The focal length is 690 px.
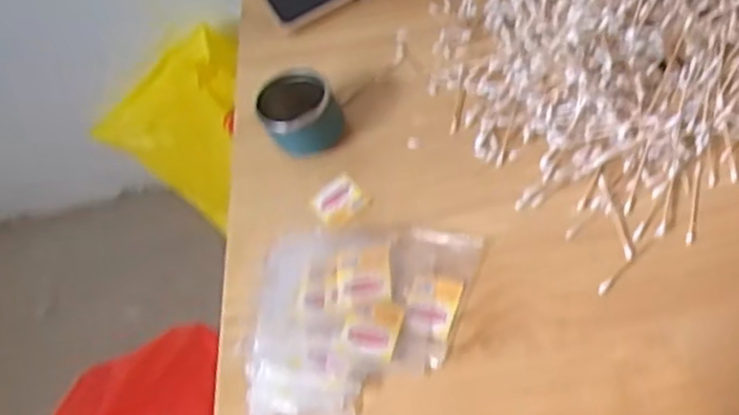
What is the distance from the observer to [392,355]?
0.508 metres

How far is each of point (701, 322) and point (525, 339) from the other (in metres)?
0.126

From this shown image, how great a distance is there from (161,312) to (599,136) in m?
0.980

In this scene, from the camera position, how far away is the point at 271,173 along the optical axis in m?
0.637

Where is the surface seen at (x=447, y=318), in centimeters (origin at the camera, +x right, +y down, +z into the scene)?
(6.0, 8.2, 51.7)

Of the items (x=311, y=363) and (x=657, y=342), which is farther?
(x=311, y=363)

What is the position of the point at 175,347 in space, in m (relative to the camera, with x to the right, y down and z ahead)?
(-0.192, 0.145, 0.804)

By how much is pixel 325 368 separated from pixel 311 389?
0.053 feet

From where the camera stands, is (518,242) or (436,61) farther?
(436,61)

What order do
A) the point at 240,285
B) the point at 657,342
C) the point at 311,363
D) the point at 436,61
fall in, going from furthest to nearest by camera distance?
the point at 436,61
the point at 240,285
the point at 311,363
the point at 657,342

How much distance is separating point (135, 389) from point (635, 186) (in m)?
0.539

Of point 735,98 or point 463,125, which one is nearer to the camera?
point 735,98

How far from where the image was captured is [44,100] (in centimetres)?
134.9

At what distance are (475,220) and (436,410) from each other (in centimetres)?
14.9

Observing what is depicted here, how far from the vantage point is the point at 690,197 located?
501 millimetres

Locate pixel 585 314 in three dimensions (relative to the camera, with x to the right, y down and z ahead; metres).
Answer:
(0.157, 0.078, 0.487)

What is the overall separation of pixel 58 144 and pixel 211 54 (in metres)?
0.575

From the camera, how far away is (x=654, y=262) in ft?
1.599

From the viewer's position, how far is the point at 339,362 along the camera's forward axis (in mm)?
510

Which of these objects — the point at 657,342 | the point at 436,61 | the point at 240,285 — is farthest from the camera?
the point at 436,61

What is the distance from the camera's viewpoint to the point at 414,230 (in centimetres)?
56.3

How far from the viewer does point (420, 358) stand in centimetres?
50.6

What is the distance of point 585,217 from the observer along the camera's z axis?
0.521 m
